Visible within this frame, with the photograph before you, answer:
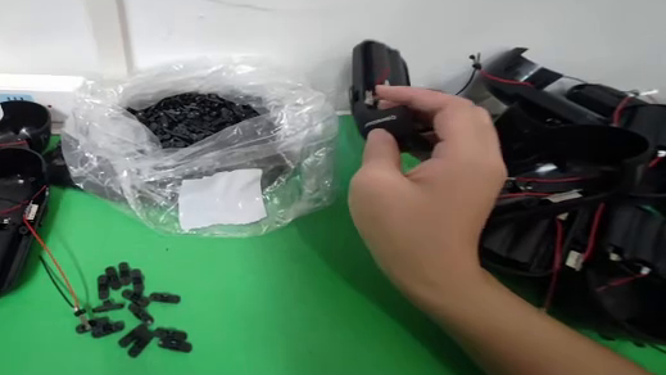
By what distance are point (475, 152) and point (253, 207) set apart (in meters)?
0.15

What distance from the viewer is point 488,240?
1.136 ft

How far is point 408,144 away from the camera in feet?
1.00

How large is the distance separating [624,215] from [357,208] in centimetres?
22.7

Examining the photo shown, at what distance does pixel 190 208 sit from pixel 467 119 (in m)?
0.19

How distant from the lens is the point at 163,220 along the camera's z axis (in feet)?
0.96

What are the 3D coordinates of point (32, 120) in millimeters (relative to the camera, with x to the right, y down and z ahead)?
(-255, -73, 290)

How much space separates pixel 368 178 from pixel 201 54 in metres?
0.21

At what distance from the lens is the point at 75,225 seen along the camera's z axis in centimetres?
27.4

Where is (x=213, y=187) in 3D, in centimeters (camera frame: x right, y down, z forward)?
(-8.6, 0.3, 30.5)

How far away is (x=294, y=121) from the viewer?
34.2cm

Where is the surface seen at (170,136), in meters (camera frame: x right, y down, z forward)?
(-0.129, -0.053, 0.319)

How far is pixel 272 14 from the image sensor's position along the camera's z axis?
0.33 meters

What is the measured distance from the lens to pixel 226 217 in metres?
0.32

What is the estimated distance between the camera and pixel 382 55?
1.166ft

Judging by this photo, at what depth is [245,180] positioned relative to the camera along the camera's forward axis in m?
0.32

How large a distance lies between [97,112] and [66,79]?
8.1 centimetres
